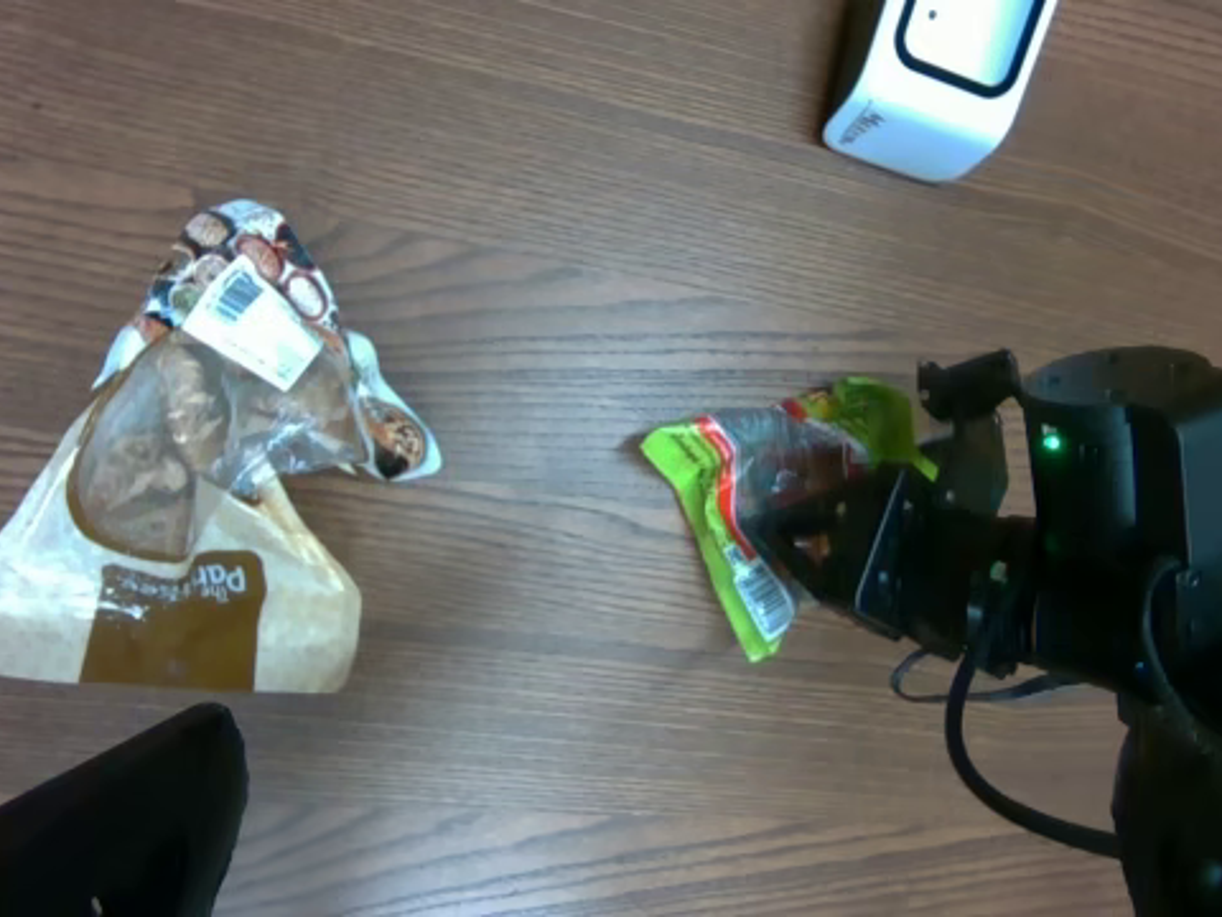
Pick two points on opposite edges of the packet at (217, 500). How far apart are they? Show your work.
True size ≈ 12.8 cm
Opposite edges: (80, 416), (351, 582)
Size in the image = √((351 - 80)² + (582 - 416)²) = 318 px
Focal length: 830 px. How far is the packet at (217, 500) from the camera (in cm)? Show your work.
Depth = focal length · true size / size in the image = 830 · 12.8 / 318 = 33.4 cm
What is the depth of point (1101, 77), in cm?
52.5
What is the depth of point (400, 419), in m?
0.381
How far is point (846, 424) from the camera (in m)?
0.459
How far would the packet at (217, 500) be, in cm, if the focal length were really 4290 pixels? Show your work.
Depth = focal length · true size / size in the image = 4290 · 12.8 / 318 = 172.7 cm
